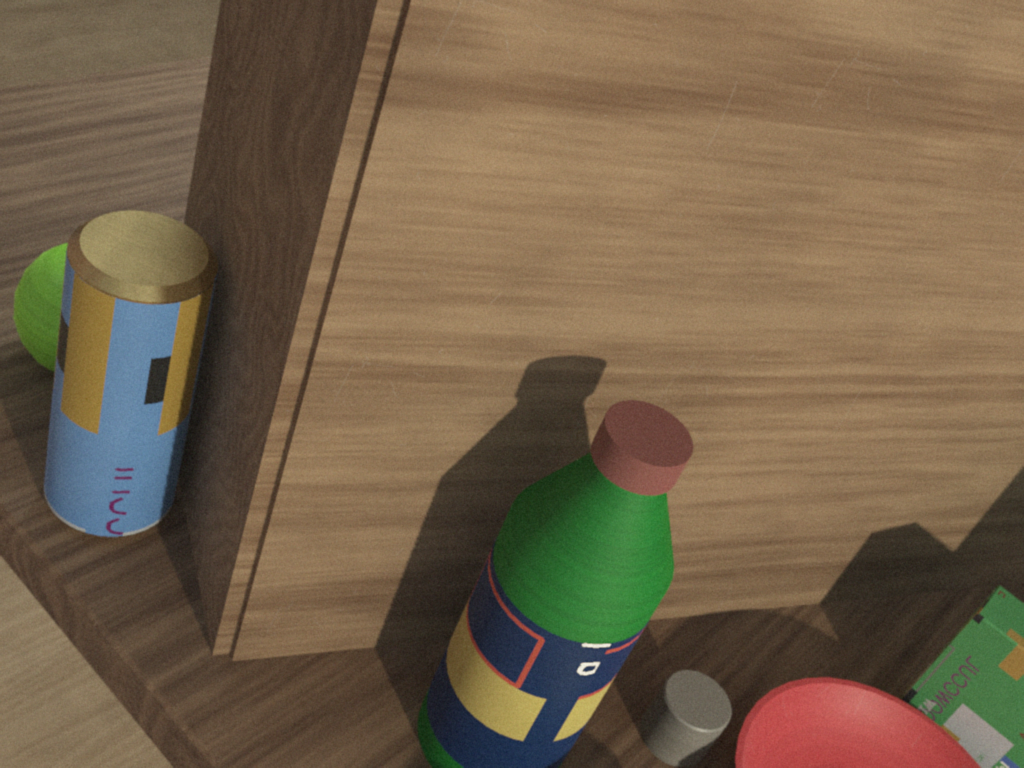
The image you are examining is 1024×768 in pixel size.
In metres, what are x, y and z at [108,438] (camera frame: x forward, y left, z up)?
(0.458, 0.154, -0.021)

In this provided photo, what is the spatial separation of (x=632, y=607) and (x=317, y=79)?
0.633ft

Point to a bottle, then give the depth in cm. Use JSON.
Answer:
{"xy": [559, 600], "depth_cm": 38.9}

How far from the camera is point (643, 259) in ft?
1.288

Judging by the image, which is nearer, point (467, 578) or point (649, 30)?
point (649, 30)

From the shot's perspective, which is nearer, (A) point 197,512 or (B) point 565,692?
(B) point 565,692

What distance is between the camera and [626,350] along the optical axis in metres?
0.421

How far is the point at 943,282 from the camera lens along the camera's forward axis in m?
0.454

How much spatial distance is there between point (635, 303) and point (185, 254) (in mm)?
165

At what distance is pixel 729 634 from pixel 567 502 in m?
0.215

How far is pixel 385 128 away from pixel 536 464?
0.542 feet

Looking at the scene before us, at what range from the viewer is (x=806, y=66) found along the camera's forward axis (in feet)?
1.176

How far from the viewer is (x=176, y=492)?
20.82 inches

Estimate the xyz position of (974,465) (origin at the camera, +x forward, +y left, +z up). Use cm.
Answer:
(55.8, -21.6, -3.8)

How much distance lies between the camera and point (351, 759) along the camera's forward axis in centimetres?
45.7

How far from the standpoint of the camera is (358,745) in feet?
1.518

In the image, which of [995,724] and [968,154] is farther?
[995,724]

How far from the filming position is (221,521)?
45.8cm
